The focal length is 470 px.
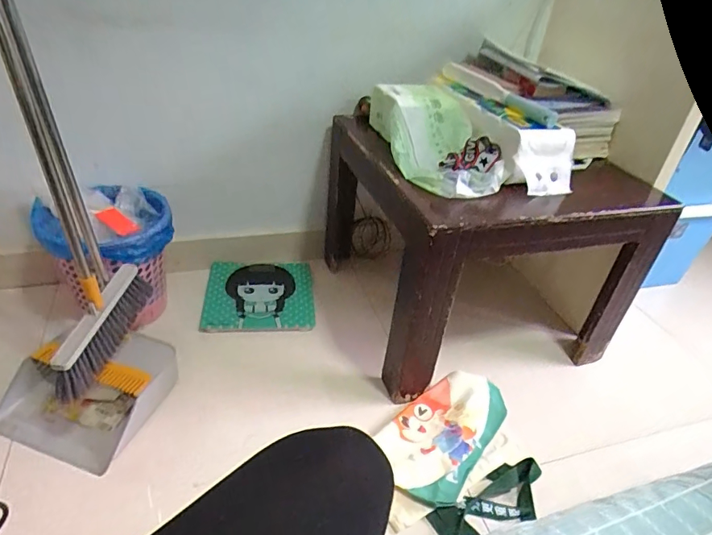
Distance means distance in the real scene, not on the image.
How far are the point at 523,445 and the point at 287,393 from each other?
51.0 cm

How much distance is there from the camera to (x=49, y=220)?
3.082 ft

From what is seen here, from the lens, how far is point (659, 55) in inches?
36.44

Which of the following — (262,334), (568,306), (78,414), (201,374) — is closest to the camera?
(78,414)

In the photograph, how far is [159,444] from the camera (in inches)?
34.59

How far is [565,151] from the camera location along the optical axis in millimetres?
933

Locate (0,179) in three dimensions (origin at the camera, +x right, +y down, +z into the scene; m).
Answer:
(-0.693, -0.172, 0.924)

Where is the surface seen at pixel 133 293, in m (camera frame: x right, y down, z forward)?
(-0.414, 0.049, 0.882)

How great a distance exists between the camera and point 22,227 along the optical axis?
1.026 m

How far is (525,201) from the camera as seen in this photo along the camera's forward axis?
915mm

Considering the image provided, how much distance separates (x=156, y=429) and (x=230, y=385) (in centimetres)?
17.0

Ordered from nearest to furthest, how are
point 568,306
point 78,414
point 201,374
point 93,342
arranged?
1. point 93,342
2. point 78,414
3. point 201,374
4. point 568,306

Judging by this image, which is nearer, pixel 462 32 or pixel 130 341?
pixel 130 341

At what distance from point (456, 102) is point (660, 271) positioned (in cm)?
85.2

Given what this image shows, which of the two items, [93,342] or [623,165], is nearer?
[93,342]

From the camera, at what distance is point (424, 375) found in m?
0.962

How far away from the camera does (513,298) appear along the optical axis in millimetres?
1249

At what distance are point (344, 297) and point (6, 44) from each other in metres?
0.795

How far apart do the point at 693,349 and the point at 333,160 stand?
4.683ft

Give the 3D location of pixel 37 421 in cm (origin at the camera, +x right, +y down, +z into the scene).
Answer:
(-58.1, 28.1, 86.6)

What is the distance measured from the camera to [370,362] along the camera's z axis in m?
1.072

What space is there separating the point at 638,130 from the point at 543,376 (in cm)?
58.6

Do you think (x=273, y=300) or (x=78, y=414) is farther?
(x=273, y=300)
